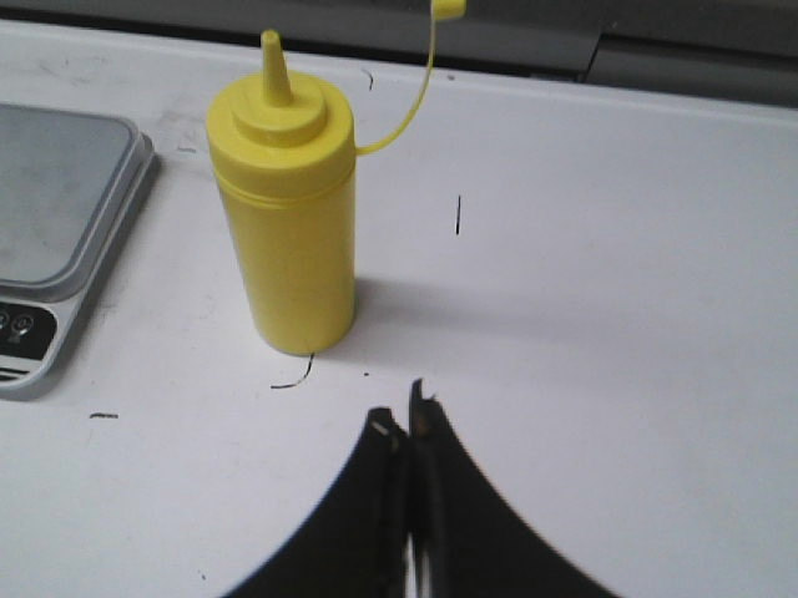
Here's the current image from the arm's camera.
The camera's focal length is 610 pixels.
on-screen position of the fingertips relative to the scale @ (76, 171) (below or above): below
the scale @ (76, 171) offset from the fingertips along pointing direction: 12 in
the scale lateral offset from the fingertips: 8 in to the left
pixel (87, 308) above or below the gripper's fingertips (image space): above
